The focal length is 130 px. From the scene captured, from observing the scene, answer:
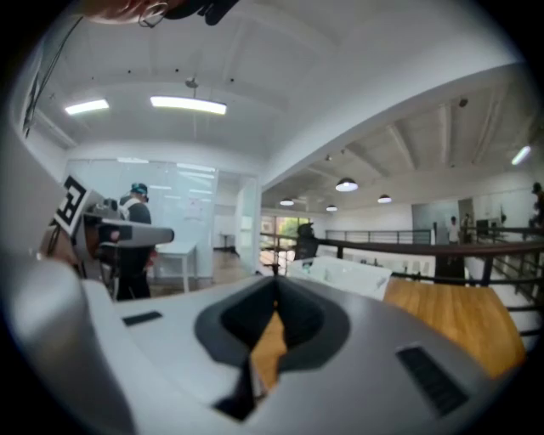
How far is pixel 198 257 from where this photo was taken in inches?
95.71

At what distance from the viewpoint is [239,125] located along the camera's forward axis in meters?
2.915

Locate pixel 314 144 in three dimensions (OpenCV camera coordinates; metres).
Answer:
(0.565, -0.974, 1.668)

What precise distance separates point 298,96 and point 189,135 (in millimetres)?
2616

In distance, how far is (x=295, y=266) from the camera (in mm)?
547

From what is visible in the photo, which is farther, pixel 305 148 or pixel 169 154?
pixel 169 154

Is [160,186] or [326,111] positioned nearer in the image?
[326,111]

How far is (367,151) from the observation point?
374.6 cm

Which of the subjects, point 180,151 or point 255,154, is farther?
point 255,154

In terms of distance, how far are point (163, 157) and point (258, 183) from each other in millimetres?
2350

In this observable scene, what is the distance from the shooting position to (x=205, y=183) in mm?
2656

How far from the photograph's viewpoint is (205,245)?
8.288ft

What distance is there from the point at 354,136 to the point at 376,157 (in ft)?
13.900

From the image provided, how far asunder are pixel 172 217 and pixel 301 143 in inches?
114.74

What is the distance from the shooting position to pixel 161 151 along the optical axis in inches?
84.25

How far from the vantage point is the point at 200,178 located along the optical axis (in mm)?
2605

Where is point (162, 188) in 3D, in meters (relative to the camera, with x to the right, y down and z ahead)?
(-2.413, -0.523, 2.201)

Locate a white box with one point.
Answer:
(344, 275)
